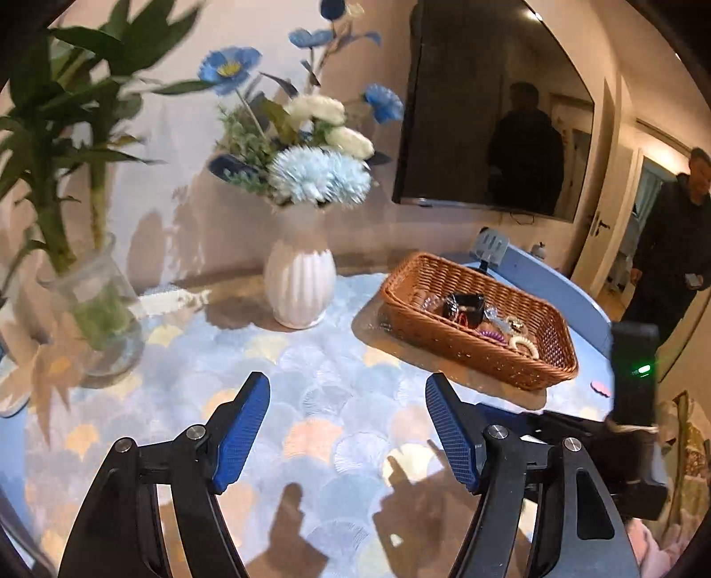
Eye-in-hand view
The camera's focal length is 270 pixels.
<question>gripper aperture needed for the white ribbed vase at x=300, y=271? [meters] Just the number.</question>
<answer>0.086</answer>
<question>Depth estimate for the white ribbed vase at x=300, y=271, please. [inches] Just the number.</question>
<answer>12.1</answer>
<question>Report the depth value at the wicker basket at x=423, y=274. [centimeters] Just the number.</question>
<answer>46.6</answer>
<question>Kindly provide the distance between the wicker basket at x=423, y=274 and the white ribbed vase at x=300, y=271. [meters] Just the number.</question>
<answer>0.243</answer>
